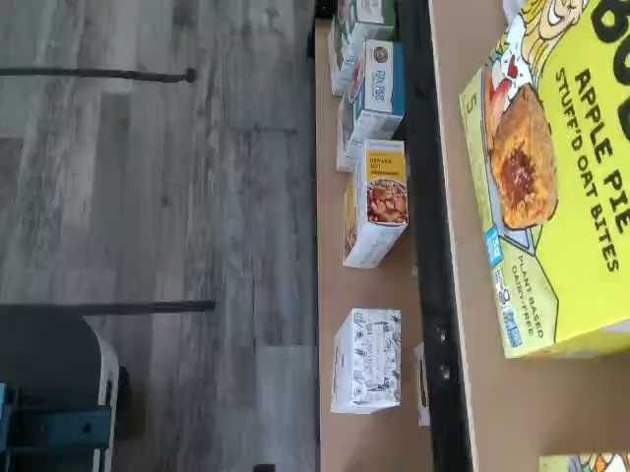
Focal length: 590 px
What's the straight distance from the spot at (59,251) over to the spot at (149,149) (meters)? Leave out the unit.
0.213
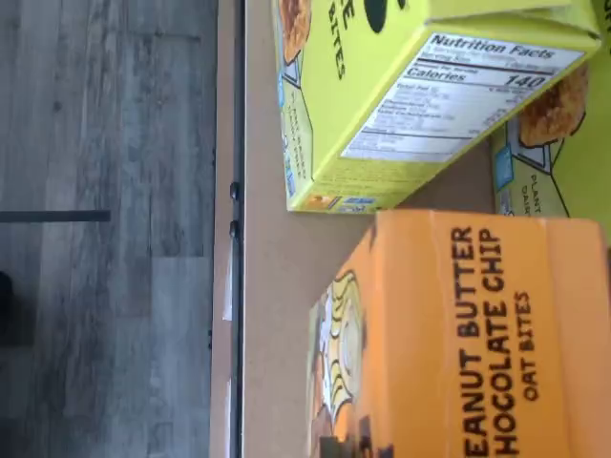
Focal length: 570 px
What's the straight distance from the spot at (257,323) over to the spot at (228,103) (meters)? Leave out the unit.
0.778
